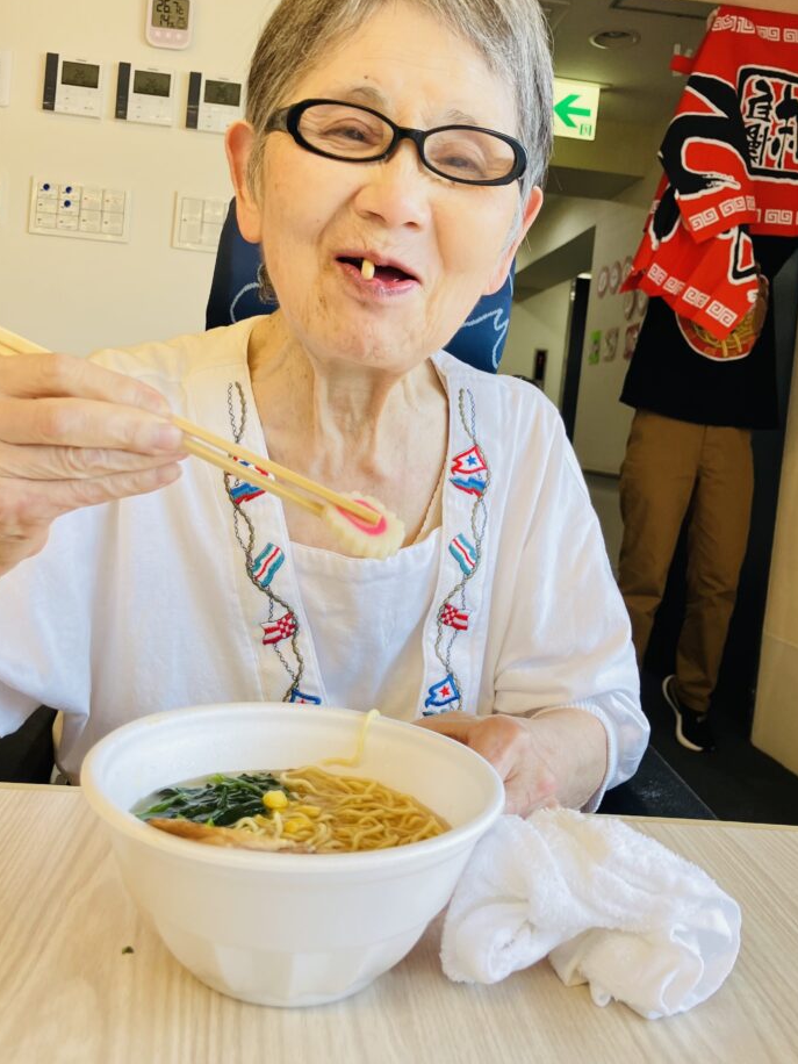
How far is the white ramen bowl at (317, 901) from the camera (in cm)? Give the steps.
Endpoints: (83, 793), (503, 793)
Actual size ≈ 22.4 cm
Apparent size = 503 - 83 = 420 px
Focal length ≈ 980 px
Depth = focal length * actual size / apparent size = 980 * 22.4 / 420 = 52.3 cm
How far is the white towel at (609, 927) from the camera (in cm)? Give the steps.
Endpoints: (452, 895), (739, 950)
Actual size ≈ 18.5 cm
Apparent size = sqrt((739 - 452)^2 + (950 - 895)^2) = 292 px
Depth = focal length * actual size / apparent size = 980 * 18.5 / 292 = 62.1 cm
